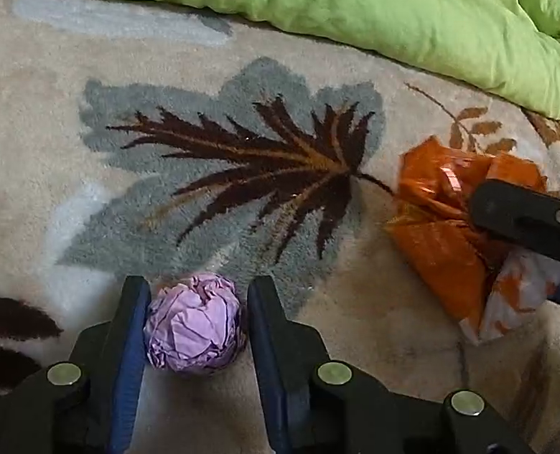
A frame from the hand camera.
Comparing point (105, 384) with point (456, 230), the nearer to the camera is point (105, 384).
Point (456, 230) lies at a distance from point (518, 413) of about 87 mm.
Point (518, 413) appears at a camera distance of 153 mm.
